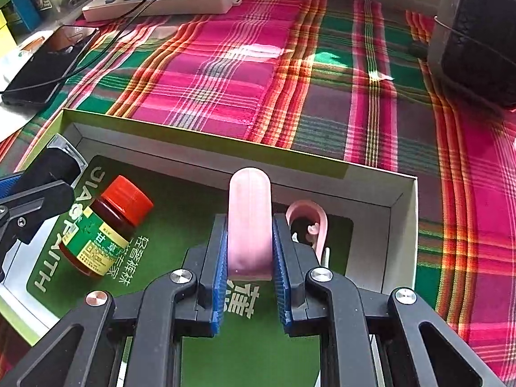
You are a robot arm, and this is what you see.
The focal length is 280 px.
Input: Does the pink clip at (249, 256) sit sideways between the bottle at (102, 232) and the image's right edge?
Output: yes
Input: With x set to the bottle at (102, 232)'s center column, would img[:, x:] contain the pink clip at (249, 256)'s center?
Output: yes
